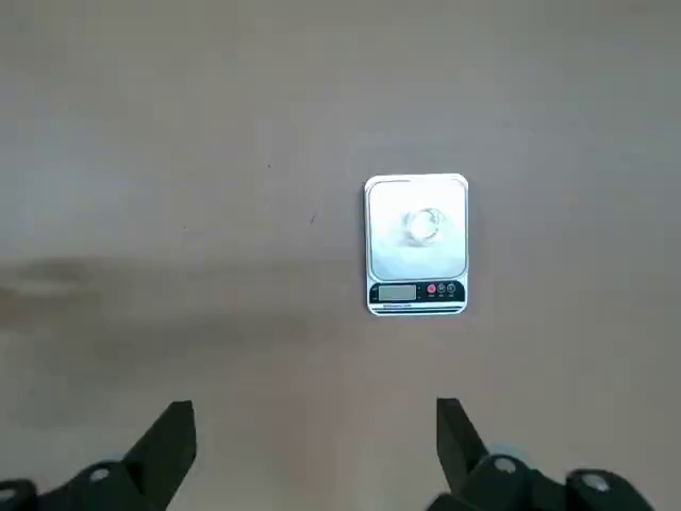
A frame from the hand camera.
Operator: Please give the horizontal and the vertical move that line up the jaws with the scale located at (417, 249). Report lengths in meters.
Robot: 0.114 meters to the right and 0.016 meters up.
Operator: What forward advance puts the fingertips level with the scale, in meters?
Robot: 0.431 meters.
